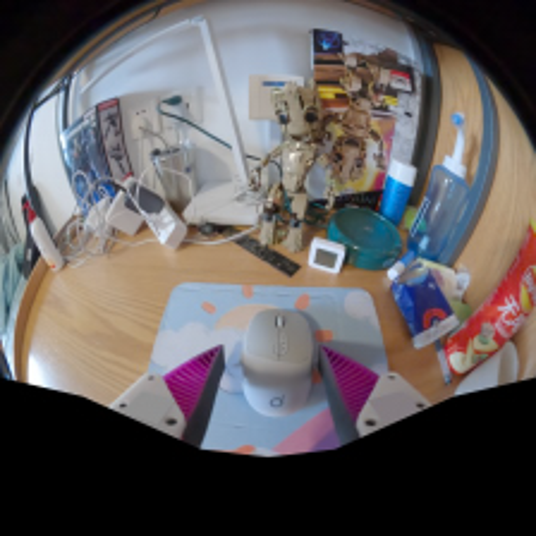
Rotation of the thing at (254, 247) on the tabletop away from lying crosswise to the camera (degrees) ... 41
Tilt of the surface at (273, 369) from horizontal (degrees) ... 16
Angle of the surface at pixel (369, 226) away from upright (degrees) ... 79
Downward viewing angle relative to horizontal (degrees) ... 48
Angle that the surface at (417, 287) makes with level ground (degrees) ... 10
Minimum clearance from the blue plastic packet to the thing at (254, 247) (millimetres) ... 125
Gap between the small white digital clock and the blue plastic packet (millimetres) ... 74
